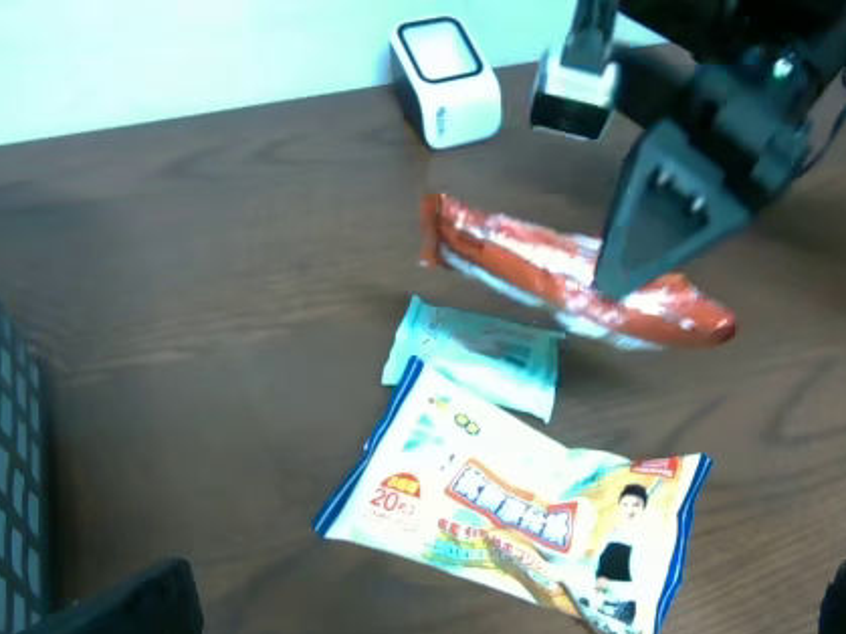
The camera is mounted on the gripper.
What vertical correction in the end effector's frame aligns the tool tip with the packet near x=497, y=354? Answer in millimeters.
In gripper coordinates, the vertical correction needed to align with the packet near x=497, y=354 is 149 mm down.
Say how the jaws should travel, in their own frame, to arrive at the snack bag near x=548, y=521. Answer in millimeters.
Go 26 mm to the right, 188 mm down and 244 mm forward.
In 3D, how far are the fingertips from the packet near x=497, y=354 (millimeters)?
Close to 425 mm.
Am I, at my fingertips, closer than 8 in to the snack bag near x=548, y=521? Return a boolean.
false
